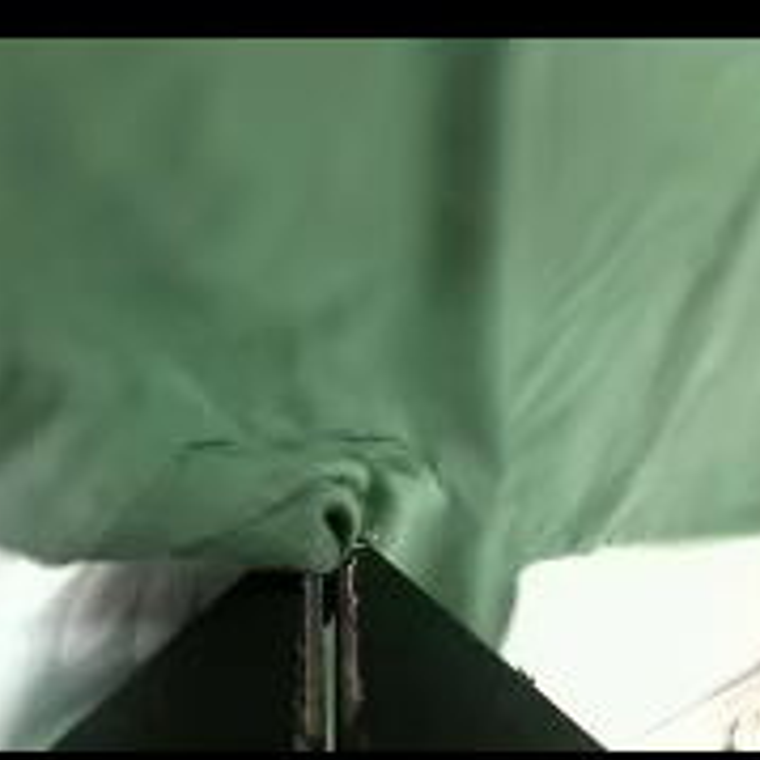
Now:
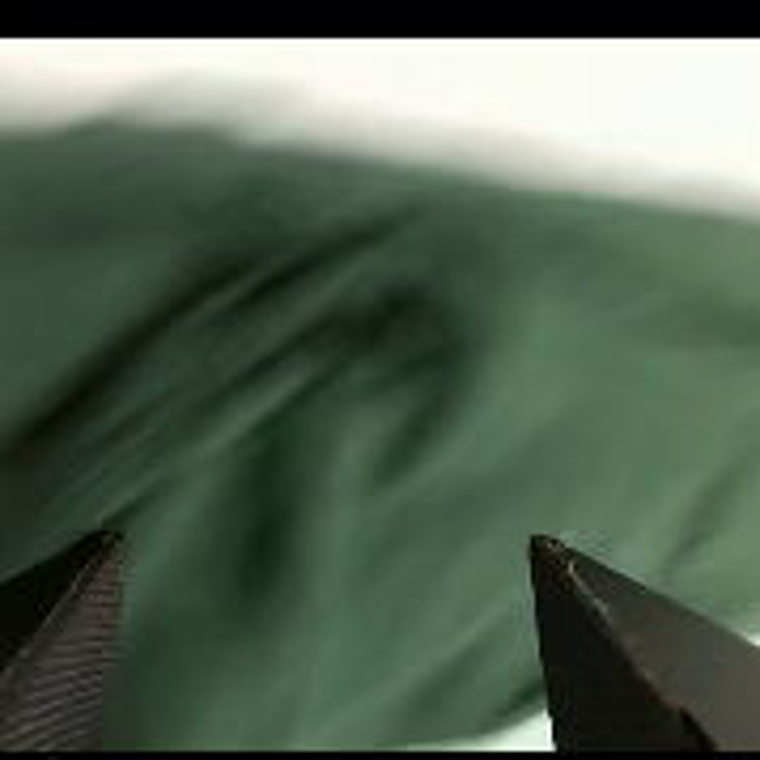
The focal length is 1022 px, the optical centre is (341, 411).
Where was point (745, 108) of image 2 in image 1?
out of view
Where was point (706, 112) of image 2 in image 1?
out of view
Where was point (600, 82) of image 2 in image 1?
out of view
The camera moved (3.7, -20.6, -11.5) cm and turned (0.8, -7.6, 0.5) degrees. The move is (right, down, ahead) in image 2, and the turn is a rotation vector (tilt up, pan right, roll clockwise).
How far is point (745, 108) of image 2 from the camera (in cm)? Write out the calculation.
In image 1: out of view, so can't triangulate
Estimated depth: about 29.8 cm
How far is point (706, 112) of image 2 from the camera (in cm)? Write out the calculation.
In image 1: out of view, so can't triangulate
Estimated depth: about 28.8 cm
